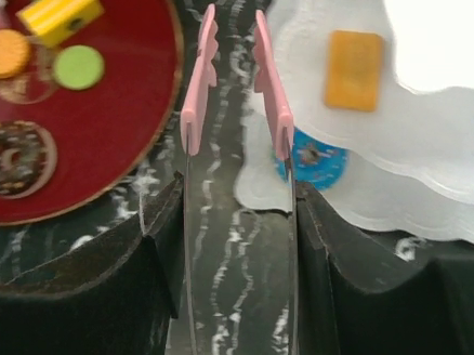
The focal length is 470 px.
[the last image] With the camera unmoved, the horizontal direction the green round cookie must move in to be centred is right.
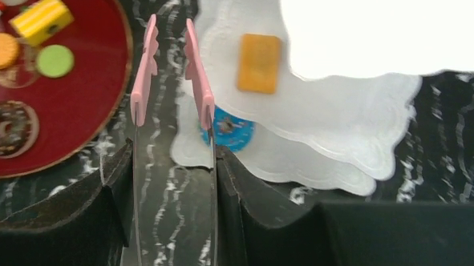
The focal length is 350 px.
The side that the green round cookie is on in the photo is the left.
